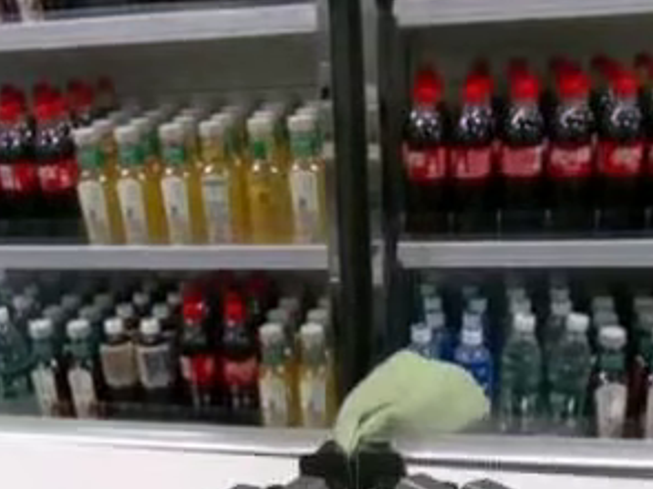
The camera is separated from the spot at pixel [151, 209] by 1229 mm.
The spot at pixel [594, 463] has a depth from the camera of 1094 mm.
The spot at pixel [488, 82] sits 1130 mm from the camera.
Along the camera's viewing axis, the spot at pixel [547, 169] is 1110 mm out.
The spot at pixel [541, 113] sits 1128 mm from the camera.
